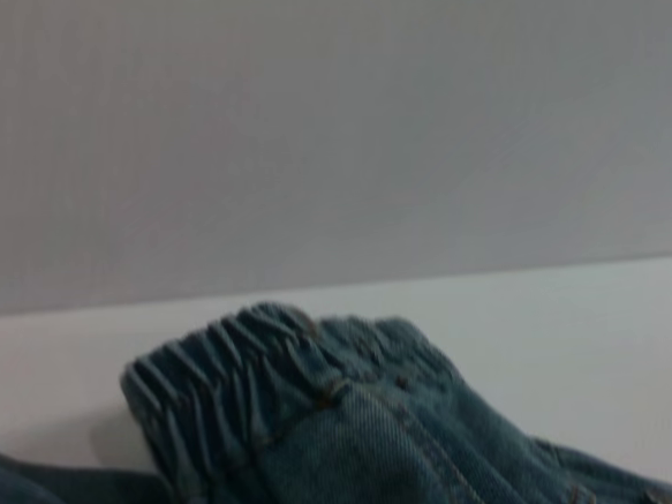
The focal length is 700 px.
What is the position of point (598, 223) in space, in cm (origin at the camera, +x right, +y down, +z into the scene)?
(17.6, -1.9, 47.6)

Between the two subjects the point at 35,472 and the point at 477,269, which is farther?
the point at 477,269

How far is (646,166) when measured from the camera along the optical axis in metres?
0.454

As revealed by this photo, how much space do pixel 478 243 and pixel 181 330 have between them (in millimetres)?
194

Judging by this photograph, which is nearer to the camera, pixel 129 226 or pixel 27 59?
pixel 27 59

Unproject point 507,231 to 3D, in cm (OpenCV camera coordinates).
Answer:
(10.7, -1.3, 43.9)

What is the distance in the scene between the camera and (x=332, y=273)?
39.6 centimetres

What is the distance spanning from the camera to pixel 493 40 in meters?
0.331

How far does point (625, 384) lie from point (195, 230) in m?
0.253

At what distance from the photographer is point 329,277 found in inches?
15.61

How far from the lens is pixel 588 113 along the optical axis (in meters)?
0.395

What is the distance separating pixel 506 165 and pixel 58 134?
0.779 ft

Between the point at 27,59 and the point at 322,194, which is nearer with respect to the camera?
the point at 27,59

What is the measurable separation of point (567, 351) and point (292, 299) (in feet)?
0.532

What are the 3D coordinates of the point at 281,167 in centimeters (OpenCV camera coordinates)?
(-2.5, -4.0, 32.9)

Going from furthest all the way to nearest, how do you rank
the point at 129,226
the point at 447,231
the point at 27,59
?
the point at 447,231
the point at 129,226
the point at 27,59

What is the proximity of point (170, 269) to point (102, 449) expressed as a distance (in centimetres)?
9.8

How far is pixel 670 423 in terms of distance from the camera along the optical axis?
1.256 ft

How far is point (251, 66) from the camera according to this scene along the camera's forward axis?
0.286 meters

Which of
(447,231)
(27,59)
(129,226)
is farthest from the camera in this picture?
(447,231)

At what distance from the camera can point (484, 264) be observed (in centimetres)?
45.0

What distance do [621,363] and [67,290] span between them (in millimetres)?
306

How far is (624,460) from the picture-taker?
13.78 inches
